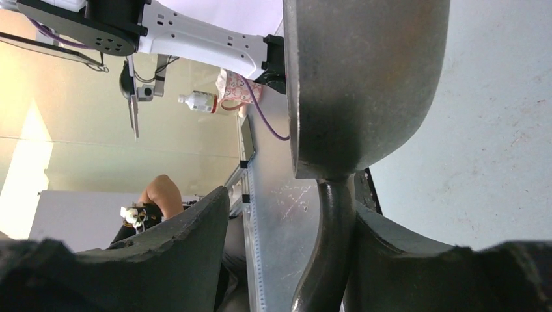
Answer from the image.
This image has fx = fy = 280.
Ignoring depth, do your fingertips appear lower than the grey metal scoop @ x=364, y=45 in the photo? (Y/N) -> Y
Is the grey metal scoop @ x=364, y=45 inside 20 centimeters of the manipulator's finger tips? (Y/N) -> Y
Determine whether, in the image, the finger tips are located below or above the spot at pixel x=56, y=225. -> above
